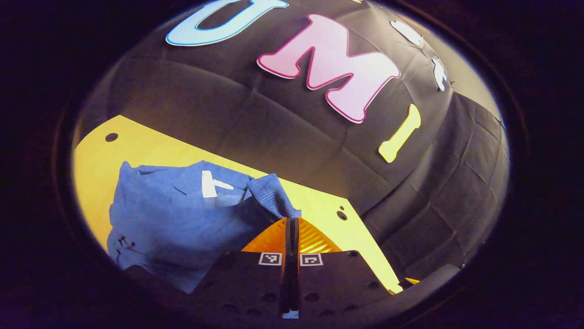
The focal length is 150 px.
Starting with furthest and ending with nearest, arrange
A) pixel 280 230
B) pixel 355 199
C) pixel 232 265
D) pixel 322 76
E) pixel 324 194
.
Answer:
pixel 355 199 > pixel 324 194 > pixel 322 76 > pixel 280 230 > pixel 232 265

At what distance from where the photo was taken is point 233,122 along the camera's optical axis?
365 mm

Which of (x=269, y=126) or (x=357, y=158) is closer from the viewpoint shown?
(x=269, y=126)

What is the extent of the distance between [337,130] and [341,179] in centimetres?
24.8

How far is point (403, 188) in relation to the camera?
26.07 inches

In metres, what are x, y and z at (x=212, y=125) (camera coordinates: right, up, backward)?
(-0.226, 0.133, -0.359)

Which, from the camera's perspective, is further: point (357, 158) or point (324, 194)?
point (324, 194)

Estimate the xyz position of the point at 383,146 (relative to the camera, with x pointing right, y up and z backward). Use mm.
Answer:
(348, 84, -471)

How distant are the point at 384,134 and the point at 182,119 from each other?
0.668 metres

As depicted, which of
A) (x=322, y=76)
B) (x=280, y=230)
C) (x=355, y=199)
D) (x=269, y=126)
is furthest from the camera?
(x=355, y=199)

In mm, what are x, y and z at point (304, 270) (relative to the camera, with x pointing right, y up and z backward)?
(7, -61, -57)

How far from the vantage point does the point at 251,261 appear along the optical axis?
6.4 centimetres

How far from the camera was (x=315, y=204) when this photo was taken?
0.481 meters

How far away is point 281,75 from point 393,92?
0.359 m

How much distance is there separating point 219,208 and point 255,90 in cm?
31.9

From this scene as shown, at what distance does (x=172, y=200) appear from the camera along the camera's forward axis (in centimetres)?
19.9

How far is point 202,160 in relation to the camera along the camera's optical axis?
13.15 inches

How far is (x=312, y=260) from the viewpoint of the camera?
0.065 meters

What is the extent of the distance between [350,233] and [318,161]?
30.6cm

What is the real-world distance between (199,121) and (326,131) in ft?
1.242

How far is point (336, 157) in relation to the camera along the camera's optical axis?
19.14 inches

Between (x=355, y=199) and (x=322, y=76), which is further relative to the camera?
(x=355, y=199)

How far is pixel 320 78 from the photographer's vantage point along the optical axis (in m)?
0.303
